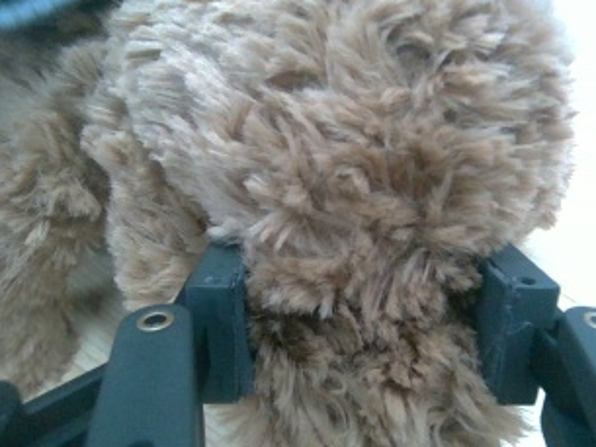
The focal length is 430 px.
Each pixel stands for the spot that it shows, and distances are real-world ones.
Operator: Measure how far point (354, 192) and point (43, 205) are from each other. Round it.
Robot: 12 cm
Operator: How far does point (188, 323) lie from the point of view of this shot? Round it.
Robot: 7 cm
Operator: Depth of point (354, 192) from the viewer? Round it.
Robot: 7 cm
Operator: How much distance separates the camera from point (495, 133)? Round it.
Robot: 7 cm
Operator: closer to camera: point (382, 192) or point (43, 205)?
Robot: Point (382, 192)
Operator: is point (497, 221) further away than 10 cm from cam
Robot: No
